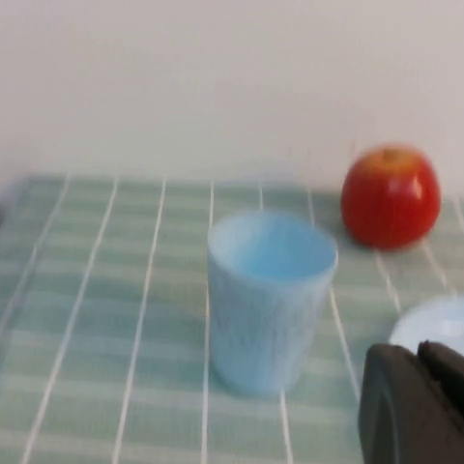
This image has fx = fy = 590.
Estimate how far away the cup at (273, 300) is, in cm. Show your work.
Physical size ≈ 11.7 cm
Edges: (271, 211), (276, 392)
Size in pixels = √((276 − 271)² + (392 − 211)²) = 181 px
Distance = focal length × physical size ÷ size in pixels = 590 × 11.7 ÷ 181 = 38.1 cm
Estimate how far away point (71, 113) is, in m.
0.585
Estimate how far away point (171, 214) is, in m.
0.564
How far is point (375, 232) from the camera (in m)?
0.505
